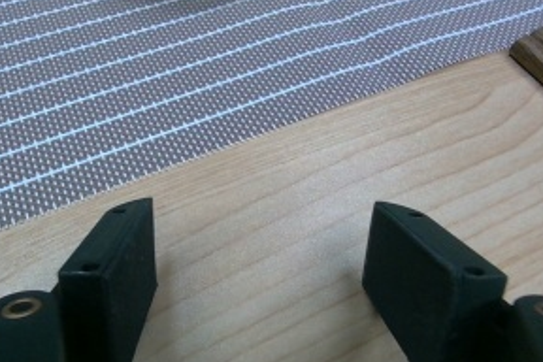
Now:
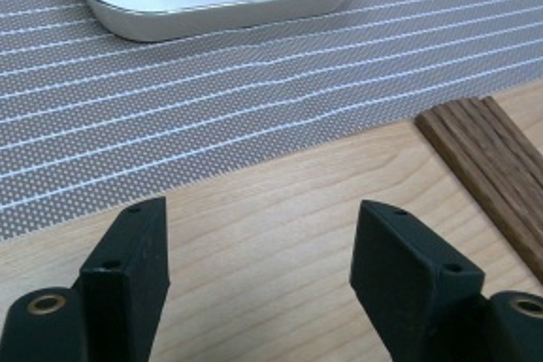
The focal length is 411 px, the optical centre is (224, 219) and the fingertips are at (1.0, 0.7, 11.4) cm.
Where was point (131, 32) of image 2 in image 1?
out of view
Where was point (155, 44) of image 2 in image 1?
out of view
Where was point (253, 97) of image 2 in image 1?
[306, 40]
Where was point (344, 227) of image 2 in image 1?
[432, 182]
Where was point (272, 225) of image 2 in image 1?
[343, 184]
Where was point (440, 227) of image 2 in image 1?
out of view
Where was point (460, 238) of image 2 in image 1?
out of view
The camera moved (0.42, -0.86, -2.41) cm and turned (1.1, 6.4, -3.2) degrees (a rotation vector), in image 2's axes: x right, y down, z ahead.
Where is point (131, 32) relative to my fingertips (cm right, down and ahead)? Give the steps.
Match in image 1: out of view, so can't triangulate
Depth by eye ≈ 18.0 cm
Right of the camera = (x − centre x) × depth / focal length = (131 − 224) × 18.0 / 411 = -4.1 cm
Down from the camera = (y − centre y) × depth / focal length = (32 − 219) × 18.0 / 411 = -8.2 cm
From the fingertips = (right, down, depth) − fingertips = (-4.1, -8.2, 18.0) − (1.0, 0.7, 11.4) = (-5.1, -8.9, 6.6) cm
Between the fingers? no
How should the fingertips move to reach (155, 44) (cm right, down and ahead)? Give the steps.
Match in image 1: out of view, so can't triangulate
Depth by eye ≈ 18.8 cm
Right of the camera = (x − centre x) × depth / focal length = (155 − 224) × 18.8 / 411 = -3.2 cm
Down from the camera = (y − centre y) × depth / focal length = (44 − 219) × 18.8 / 411 = -8.0 cm
From the fingertips = (right, down, depth) − fingertips = (-3.2, -8.0, 18.8) − (1.0, 0.7, 11.4) = (-4.2, -8.7, 7.4) cm
Between the fingers? no
